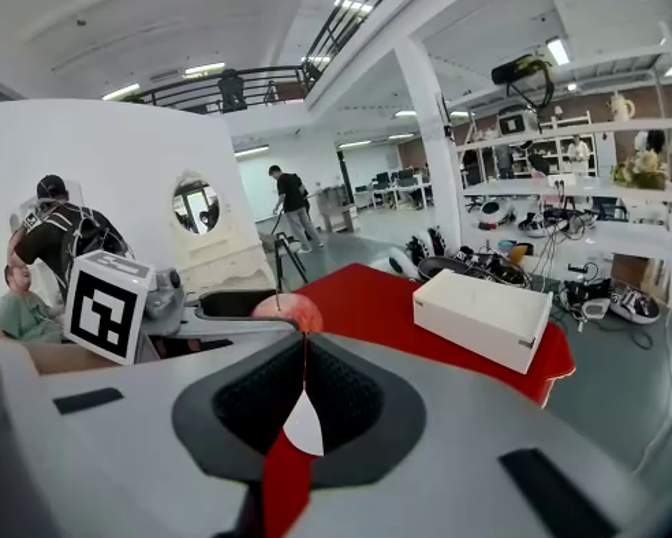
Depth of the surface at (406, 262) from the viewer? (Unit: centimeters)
Approximately 182.7 cm.
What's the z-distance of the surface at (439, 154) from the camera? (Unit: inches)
Somewhere near 69.3 in.
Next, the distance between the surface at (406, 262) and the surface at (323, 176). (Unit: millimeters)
Somewhere around 3880 mm.
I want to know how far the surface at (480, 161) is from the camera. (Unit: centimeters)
It's about 193.0 cm away.
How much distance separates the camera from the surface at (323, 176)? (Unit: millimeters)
Around 4838 mm.
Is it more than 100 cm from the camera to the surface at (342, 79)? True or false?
True.
